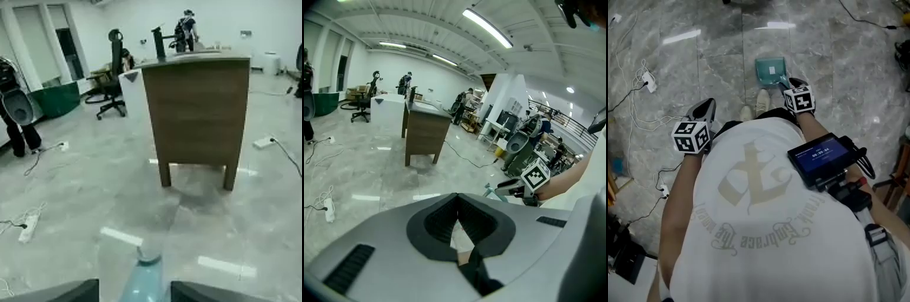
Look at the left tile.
(1) distance camera the brown desk at <198, 115>
Answer in cm. Reply in plain English.
Solution: Close to 86.5 centimetres.
(2) When you look at this photo, can you tell me which of the two, pixel <60, 37> or pixel <172, 220>, is positioned farther away from the camera that took it? Reply in plain English.
Solution: It would be pixel <60, 37>.
(3) is the camera less than 500 centimetres away from pixel <284, 80>
Answer yes or no.
Solution: Yes
(4) Which is the far one, pixel <202, 200> or pixel <115, 131>? Reply in plain English.
Solution: Pixel <115, 131>, I'd say.
(5) Give the depth of pixel <222, 259> relative to the camera. Answer in cm. Reply in plain English.
Solution: Looks like 69.5 centimetres.
(6) Pixel <179, 205>: less than 71 centimetres from camera? Answer yes or no.
Solution: No
